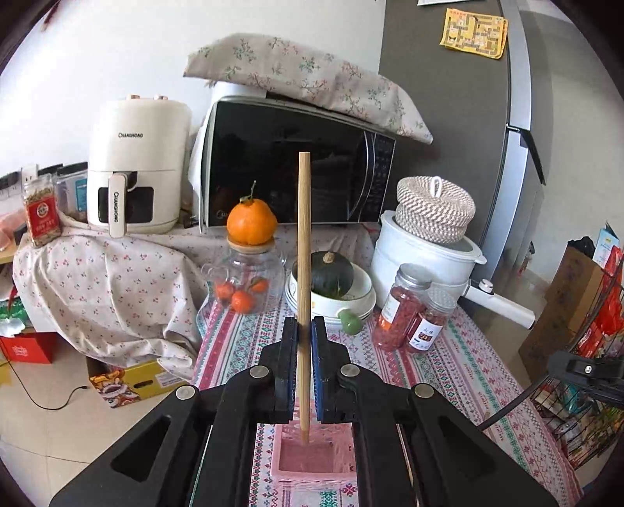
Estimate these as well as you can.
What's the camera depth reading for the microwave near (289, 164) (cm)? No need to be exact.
45
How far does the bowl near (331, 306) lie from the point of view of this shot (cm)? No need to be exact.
37
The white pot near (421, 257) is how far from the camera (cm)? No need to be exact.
38
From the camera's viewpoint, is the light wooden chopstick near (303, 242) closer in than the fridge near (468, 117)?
Yes
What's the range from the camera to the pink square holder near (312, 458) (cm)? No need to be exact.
20
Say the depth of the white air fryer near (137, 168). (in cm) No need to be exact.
35
